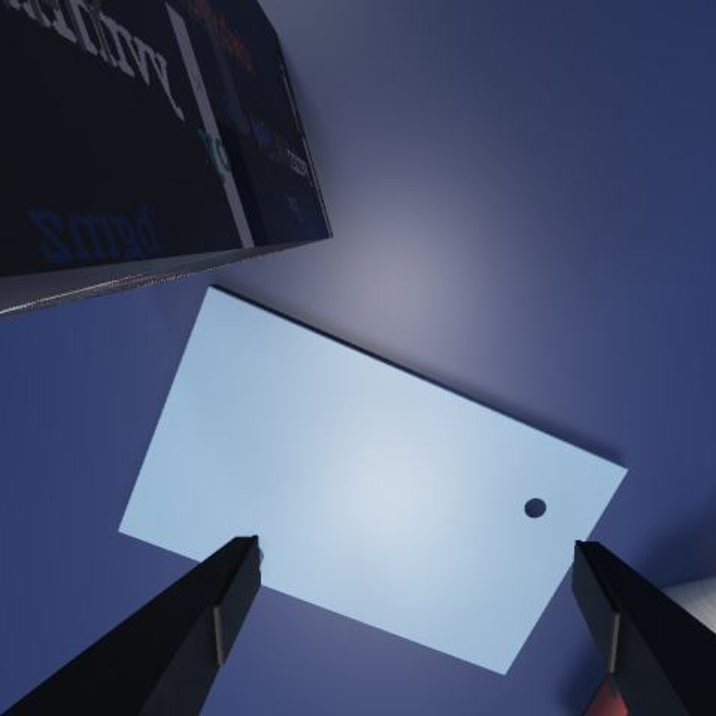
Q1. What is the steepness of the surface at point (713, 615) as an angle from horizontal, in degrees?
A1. 75°

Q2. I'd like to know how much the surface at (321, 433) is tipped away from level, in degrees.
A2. 0°

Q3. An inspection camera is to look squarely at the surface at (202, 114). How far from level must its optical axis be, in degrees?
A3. 0°

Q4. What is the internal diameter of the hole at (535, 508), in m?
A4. 0.010 metres

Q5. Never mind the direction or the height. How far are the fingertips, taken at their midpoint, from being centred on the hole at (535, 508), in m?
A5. 0.067 metres

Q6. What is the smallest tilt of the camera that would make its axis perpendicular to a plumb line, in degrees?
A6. 76°

